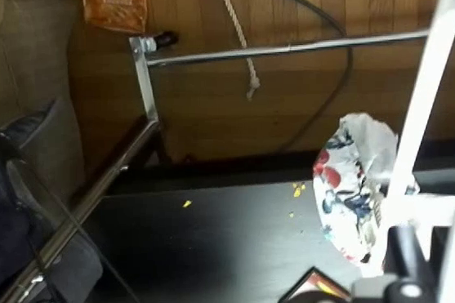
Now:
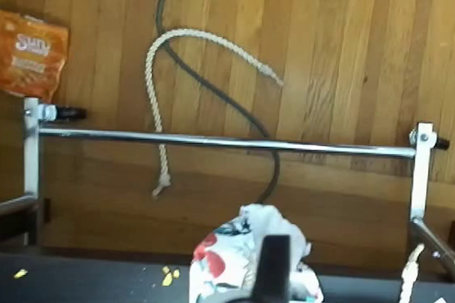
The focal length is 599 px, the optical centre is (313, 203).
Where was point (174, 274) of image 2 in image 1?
[301, 187]
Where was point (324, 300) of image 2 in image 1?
[420, 190]
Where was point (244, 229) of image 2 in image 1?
[348, 141]
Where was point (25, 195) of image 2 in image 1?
[149, 122]
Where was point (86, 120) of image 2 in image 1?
[179, 42]
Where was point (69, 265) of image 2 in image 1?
[222, 191]
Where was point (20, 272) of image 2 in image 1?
[186, 203]
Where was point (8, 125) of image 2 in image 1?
[114, 57]
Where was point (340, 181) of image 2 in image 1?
[408, 57]
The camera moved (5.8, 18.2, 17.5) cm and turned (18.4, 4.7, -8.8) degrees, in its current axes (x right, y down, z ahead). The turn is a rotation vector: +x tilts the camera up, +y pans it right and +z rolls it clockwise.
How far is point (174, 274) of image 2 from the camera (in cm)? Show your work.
Same point in image 1: (301, 187)
Lens distortion: small
With the camera's turn undone = (301, 187) rotated by (-18.4, -4.7, 8.8) degrees = (237, 379)
Shift in y = 379 − 274 = 105 px
Pixels from centre = 379 − 203 = 176 px
Depth = (focal length × move down − pixels from centre × move ahead) ÷ shift = (599 × 18.2 − 176 × 17.5) ÷ 105 = (10901.8 − 3080) ÷ 105 = 7821.8 ÷ 105 = 74.5 cm
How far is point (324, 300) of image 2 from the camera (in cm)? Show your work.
Same point in image 1: (420, 190)
Lens distortion: small
With the camera's turn undone = (420, 190) rotated by (-18.4, -4.7, 8.8) degrees = (359, 400)
Shift in y = 400 − 300 = 100 px
Pixels from centre = 400 − 203 = 197 px
Depth = (focal length × move down − pixels from centre × move ahead) ÷ shift = (599 × 18.2 − 197 × 17.5) ÷ 100 = (10901.8 − 3447.5) ÷ 100 = 7454.3 ÷ 100 = 74.5 cm
